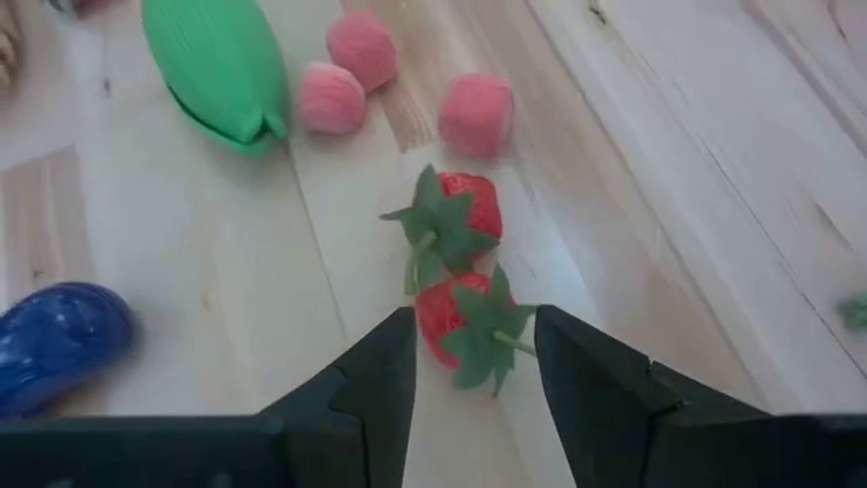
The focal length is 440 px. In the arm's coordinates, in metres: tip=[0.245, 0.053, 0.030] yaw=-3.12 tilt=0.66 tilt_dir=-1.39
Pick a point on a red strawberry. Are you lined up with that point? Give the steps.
Red strawberry: at (470, 317)
Spot straight below the gripper: (480, 332)
Offset right in the image ≈ -0.003 m
Offset up in the image ≈ 0.004 m
Image right, in the arm's axes = (cos(yaw), sin(yaw)) = (cos(-3.12), sin(-3.12)) = (-1.000, -0.022)
Image up, in the arm's axes = (-sin(yaw), cos(yaw)) = (0.022, -1.000)
Move = offset right · image right + offset up · image up = -0.003 · (-1.000, -0.022) + 0.004 · (0.022, -1.000) = (0.003, -0.004) m
Goal = tip + move = (0.245, 0.053) + (0.003, -0.004) = (0.248, 0.049) m
Length of the move = √(0.003² + (-0.004)²) = 0.005 m
Lined up (within 0.02 m)? 0.005 < 0.02, so yes
